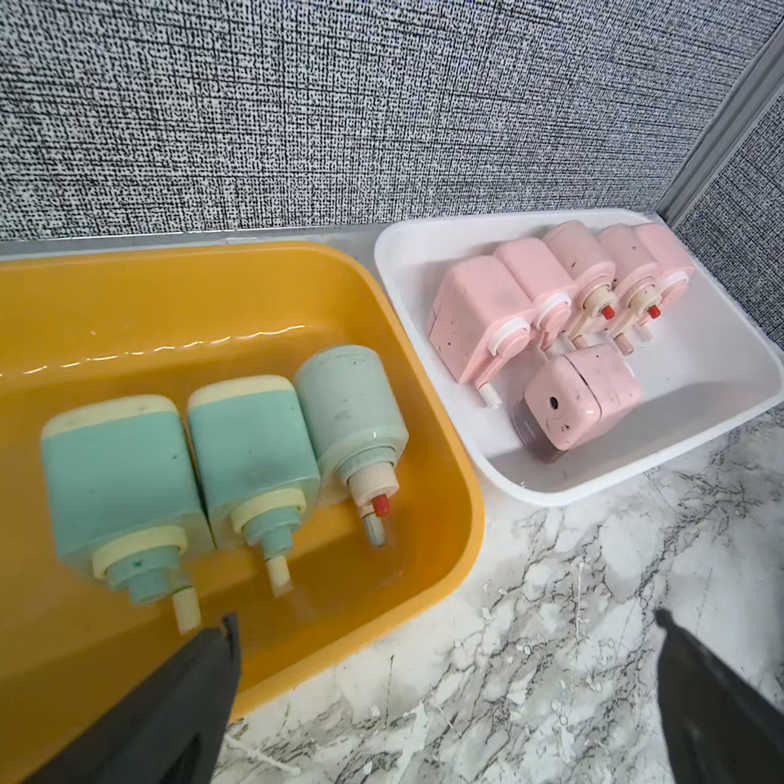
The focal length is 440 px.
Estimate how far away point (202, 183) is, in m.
0.39
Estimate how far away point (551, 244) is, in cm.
39.3
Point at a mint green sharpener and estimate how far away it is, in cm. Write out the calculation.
Location: (123, 496)
Opposite edges: (98, 403), (149, 603)
Apparent size = √((149 − 98)² + (603 − 403)²) = 206 px
Actual size ≈ 8.6 cm
Distance = focal length × actual size ÷ apparent size = 440 × 8.6 ÷ 206 = 18.4 cm
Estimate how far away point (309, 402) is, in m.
0.24
